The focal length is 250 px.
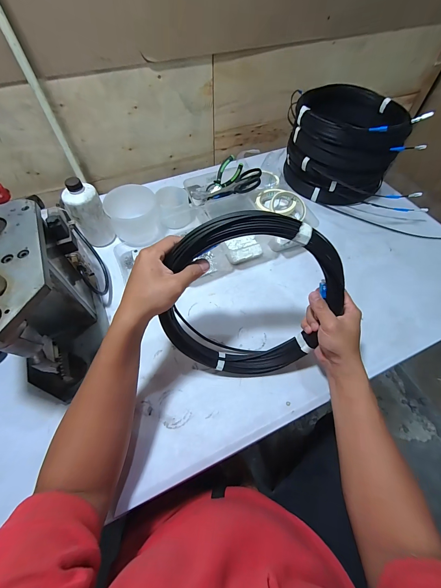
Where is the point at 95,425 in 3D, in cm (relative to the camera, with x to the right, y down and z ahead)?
(-15.0, 15.8, 30.0)

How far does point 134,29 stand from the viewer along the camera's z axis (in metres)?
0.601

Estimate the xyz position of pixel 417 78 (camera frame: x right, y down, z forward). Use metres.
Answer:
(0.813, -0.891, 1.032)

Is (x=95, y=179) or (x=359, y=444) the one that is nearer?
(x=359, y=444)

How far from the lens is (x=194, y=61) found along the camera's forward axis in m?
0.695

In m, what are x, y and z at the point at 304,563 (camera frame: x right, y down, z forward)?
(0.090, 0.288, 0.267)

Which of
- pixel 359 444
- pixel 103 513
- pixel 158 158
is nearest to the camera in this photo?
pixel 103 513

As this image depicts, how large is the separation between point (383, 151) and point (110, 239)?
69.6 centimetres

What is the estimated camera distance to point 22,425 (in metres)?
0.419

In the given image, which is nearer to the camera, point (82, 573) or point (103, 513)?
point (82, 573)

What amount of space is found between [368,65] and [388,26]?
9.9 cm

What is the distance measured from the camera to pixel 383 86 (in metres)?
0.991

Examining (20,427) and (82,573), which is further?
(20,427)

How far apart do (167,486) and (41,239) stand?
1.346ft

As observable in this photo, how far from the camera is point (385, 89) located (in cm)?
100.8

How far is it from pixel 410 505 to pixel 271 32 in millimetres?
1065

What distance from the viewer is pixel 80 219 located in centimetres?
55.4

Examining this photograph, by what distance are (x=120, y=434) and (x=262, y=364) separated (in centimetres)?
24.9

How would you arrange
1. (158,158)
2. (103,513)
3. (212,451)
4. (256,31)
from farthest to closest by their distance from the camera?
(158,158) > (256,31) > (212,451) > (103,513)

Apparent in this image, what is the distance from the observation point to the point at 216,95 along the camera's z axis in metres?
0.778

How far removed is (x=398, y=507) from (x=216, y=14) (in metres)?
1.046

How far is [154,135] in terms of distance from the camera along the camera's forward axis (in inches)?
31.50

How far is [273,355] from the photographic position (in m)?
0.450
